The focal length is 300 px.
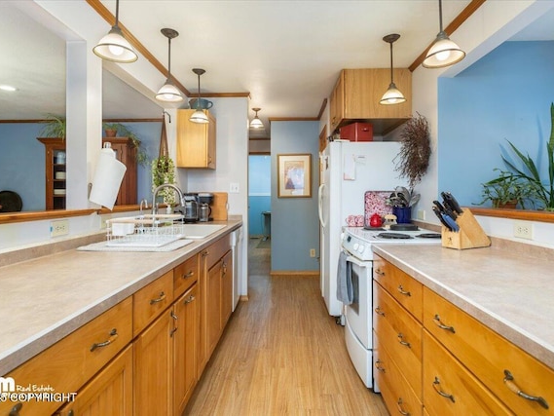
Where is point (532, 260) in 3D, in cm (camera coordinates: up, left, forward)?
(-24, -116, 134)

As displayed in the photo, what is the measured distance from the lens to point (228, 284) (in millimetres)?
2612

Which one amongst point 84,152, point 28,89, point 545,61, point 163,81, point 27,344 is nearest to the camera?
point 27,344

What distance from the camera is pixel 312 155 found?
467cm

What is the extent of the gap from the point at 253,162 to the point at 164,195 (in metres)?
5.56

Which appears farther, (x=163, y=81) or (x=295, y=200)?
(x=295, y=200)

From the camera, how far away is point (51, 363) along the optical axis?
25.2 inches

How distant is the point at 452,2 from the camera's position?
1847 mm

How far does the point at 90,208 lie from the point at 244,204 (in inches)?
72.1

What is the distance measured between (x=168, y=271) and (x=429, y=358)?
109 cm

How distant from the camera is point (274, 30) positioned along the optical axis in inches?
85.5

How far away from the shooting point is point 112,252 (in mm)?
1462

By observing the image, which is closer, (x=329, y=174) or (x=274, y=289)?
(x=329, y=174)

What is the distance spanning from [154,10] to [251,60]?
0.92m

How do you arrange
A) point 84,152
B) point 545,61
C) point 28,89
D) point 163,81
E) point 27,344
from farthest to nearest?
point 28,89 → point 163,81 → point 545,61 → point 84,152 → point 27,344

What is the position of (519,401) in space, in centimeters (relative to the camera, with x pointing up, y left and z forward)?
(-44, -55, 66)

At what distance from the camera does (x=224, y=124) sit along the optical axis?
138 inches

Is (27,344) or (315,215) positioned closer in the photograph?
(27,344)

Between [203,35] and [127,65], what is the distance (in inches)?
24.9

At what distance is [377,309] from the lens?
1726 millimetres

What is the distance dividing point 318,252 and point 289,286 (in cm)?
85

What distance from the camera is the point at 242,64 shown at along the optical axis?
275 centimetres

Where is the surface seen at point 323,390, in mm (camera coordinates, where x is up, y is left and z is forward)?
(-1123, -289, 1827)
